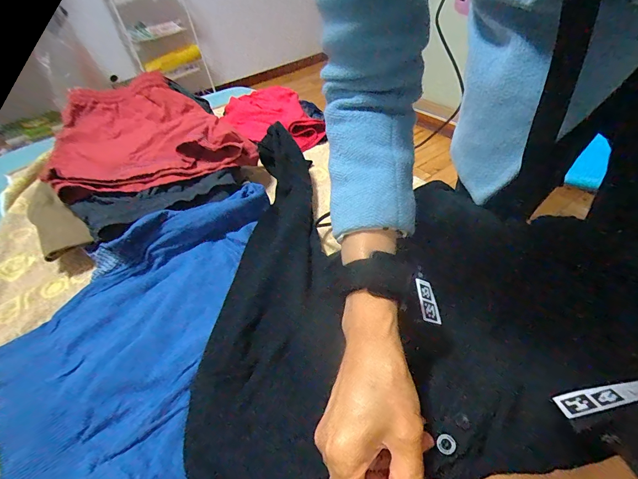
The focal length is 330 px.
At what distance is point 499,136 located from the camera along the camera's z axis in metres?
0.428

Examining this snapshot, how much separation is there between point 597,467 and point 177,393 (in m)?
0.314

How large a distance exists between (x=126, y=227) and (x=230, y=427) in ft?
0.918

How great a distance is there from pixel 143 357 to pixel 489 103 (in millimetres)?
503

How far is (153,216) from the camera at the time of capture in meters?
0.430

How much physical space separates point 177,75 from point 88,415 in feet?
6.677

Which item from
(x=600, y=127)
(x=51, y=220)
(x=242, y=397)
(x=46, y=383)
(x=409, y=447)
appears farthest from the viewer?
(x=51, y=220)

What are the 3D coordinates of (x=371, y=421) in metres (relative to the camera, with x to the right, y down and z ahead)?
(0.033, 0.113, 0.203)

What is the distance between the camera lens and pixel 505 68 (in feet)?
1.271

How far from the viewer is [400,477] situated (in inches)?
8.05

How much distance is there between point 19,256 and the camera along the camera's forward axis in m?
0.487

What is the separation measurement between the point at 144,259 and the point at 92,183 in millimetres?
143

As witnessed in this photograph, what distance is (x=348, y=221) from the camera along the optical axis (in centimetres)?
25.9

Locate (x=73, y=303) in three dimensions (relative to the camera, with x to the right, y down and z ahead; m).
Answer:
(-0.301, 0.078, 0.401)

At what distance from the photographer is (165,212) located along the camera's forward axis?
44.0 centimetres

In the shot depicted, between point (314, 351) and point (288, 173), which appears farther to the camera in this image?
point (288, 173)

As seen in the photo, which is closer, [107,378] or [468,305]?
[107,378]

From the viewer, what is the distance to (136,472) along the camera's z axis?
0.866 feet

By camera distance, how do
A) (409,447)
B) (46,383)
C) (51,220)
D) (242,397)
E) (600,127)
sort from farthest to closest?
(51,220) > (600,127) > (46,383) > (242,397) > (409,447)

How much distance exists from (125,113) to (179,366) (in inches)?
22.02

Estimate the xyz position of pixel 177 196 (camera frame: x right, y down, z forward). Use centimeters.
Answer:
(-20.5, -6.3, 47.6)

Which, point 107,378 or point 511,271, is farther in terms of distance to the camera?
point 511,271

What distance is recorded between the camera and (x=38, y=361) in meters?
0.348
